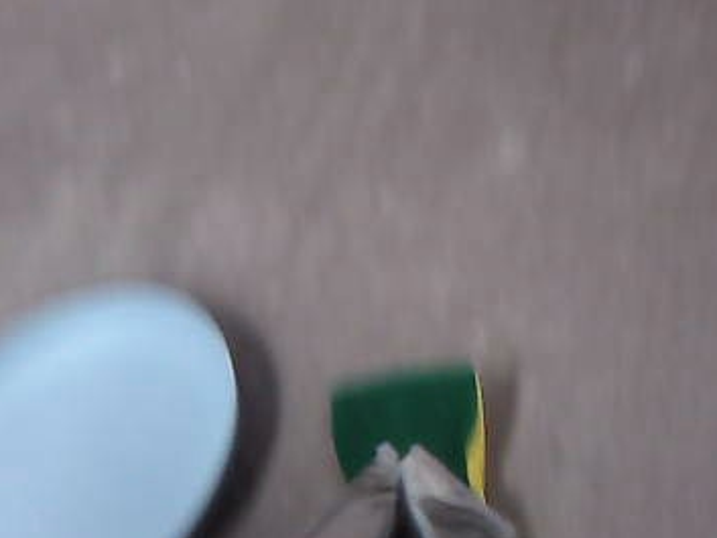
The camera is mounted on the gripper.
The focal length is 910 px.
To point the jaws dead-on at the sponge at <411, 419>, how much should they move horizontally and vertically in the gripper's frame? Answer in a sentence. The alignment correction needed for the sponge at <411, 419> in gripper coordinates is 0.005 metres to the right and 0.114 metres down.
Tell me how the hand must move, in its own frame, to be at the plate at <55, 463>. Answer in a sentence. Using the gripper's own axes, the move from the fingertips to the plate at <55, 463> is 0.180 metres to the left, 0.180 metres down and 0.301 metres forward.
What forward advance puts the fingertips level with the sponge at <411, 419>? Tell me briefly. Roughly 0.227 metres.
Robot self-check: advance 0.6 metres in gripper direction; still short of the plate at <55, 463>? No.
